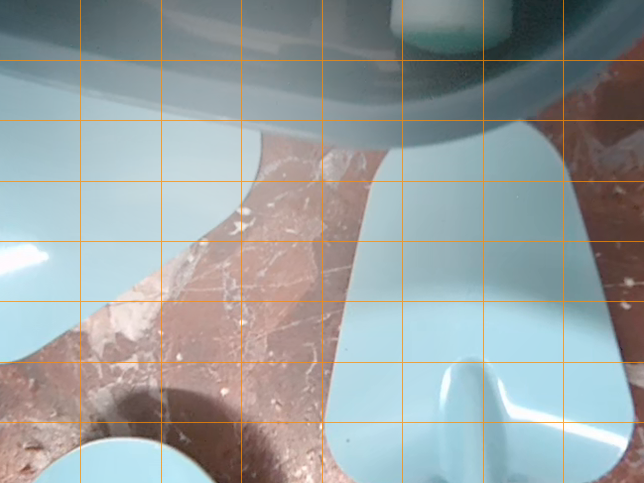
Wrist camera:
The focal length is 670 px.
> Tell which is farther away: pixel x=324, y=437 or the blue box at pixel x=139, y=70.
Pixel x=324, y=437
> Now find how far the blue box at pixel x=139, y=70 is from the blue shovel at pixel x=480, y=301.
9.2 centimetres
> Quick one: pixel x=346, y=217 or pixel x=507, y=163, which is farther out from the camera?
Pixel x=346, y=217
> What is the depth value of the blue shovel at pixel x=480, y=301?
15.7 centimetres
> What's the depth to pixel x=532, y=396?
16.1 centimetres
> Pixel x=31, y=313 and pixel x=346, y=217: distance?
7.9 centimetres
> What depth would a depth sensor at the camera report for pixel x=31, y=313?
16.3 centimetres
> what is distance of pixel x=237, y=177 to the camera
16.9 centimetres
